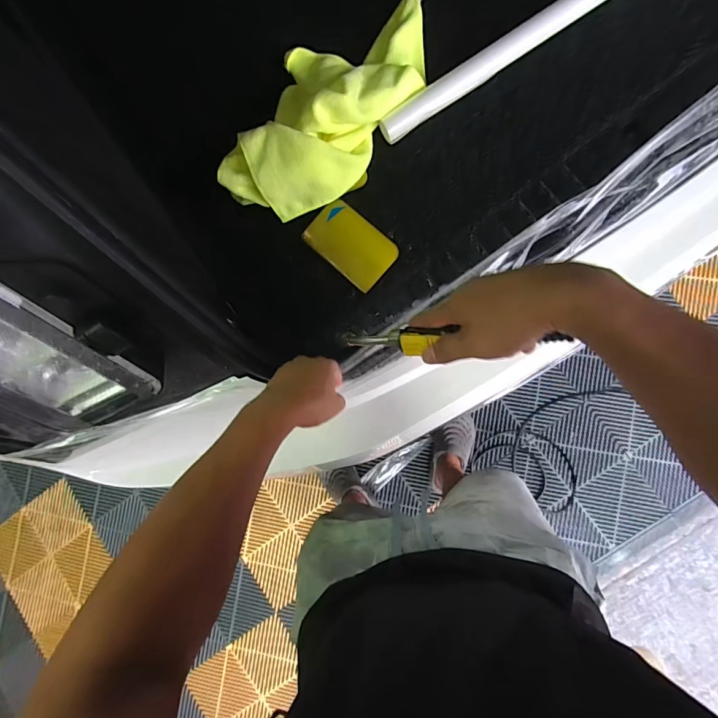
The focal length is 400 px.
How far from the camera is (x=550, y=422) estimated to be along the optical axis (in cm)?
117.2

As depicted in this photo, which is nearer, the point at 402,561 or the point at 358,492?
the point at 402,561

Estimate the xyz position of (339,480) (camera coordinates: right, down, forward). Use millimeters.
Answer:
(-57, 361, 1167)

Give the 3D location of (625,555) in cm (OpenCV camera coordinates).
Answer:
(77.1, 57.0, 113.7)

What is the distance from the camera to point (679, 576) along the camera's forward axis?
3.725 ft

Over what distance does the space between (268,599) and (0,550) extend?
91.9 cm

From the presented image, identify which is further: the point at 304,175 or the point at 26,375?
the point at 304,175

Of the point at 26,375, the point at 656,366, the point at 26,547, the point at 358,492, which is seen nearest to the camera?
the point at 656,366

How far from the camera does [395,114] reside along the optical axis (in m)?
0.51

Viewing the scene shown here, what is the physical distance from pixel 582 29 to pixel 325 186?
39.1 centimetres

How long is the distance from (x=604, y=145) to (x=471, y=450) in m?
0.88

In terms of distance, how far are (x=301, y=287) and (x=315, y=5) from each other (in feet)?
1.26

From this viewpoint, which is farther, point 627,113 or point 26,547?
point 26,547

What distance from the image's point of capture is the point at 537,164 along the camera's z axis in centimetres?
51.5

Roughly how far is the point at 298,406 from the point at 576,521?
3.696 ft

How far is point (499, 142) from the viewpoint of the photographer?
524 millimetres

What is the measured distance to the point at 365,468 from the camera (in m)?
1.24

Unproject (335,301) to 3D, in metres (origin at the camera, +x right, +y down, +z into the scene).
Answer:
(-0.030, -0.077, 0.530)

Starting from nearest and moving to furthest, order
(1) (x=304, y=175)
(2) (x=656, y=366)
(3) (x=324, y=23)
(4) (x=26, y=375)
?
(2) (x=656, y=366)
(4) (x=26, y=375)
(1) (x=304, y=175)
(3) (x=324, y=23)

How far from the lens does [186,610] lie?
0.27 metres

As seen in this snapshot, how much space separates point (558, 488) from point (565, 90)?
103.0cm

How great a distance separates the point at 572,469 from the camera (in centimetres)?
115.3

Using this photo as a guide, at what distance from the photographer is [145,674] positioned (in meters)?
0.24
